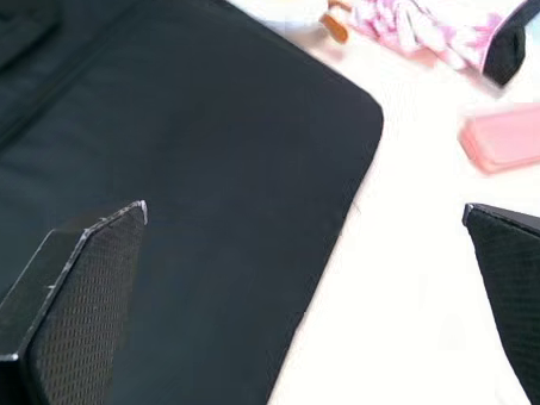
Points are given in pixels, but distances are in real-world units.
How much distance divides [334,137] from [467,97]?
0.677 ft

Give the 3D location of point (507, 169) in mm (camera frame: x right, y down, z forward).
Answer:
(224, -31, 441)

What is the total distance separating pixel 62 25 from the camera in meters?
0.308

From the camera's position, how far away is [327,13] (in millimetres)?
414

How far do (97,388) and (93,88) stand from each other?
255 mm

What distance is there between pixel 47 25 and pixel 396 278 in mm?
296

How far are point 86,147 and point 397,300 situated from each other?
227 mm

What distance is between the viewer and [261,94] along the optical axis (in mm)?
348

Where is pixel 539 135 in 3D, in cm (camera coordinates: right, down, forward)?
(26.9, -6.7, 46.3)

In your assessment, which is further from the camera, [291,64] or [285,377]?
[291,64]

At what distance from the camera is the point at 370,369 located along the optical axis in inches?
11.73

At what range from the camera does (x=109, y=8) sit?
33.1 centimetres

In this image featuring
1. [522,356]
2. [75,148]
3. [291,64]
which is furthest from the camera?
[291,64]

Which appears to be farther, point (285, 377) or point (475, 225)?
point (285, 377)

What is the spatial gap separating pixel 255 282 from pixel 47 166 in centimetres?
13.5

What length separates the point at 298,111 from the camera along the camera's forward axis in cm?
35.3

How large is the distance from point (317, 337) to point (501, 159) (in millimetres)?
257

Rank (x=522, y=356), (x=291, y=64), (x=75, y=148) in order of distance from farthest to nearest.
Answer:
(x=291, y=64) → (x=75, y=148) → (x=522, y=356)

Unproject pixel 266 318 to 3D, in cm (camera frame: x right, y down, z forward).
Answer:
(-0.2, 6.5, 26.5)

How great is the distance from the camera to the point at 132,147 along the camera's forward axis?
0.288 metres

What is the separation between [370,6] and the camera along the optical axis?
0.468 metres

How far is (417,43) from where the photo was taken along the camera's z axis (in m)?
0.473

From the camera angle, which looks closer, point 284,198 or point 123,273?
point 123,273
